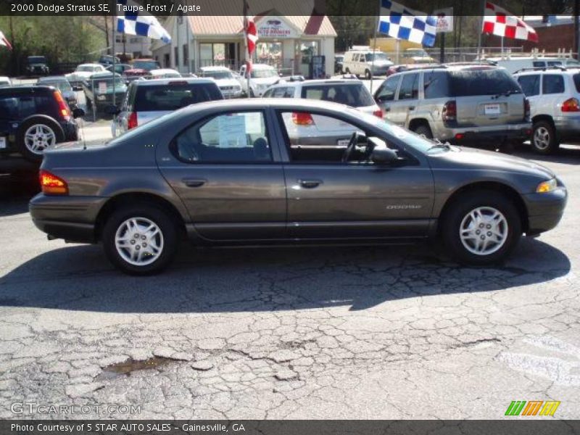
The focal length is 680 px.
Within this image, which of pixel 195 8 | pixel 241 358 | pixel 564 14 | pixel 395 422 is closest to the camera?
pixel 395 422

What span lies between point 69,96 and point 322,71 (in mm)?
23588

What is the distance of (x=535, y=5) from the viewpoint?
60.8 m

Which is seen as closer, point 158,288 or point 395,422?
point 395,422

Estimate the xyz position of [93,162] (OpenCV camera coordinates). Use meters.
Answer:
(-1.74, -0.49, 6.00)

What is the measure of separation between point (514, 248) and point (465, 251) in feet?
1.93

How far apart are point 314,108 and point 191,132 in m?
1.13

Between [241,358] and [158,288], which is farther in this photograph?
[158,288]

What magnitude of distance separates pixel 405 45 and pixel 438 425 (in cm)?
5731

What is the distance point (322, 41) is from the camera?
155 ft

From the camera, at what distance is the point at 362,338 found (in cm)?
467

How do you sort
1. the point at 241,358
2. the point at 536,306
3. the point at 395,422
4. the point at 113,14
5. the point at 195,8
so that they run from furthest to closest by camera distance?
the point at 195,8
the point at 113,14
the point at 536,306
the point at 241,358
the point at 395,422

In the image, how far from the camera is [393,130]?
6.27 meters

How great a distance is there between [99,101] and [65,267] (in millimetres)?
22638

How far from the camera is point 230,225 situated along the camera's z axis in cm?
602

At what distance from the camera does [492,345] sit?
4.52 metres

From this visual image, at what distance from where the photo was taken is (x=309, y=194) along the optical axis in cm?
595

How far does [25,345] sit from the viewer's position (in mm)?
4668

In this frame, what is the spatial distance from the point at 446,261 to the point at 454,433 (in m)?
3.08

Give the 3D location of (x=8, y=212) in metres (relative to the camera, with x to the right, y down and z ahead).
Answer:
(-3.94, -0.08, 9.45)

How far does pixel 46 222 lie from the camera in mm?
6090

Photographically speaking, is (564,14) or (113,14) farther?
(564,14)

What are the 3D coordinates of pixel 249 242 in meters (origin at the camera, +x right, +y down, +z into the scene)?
(-0.37, 0.23, 6.09)
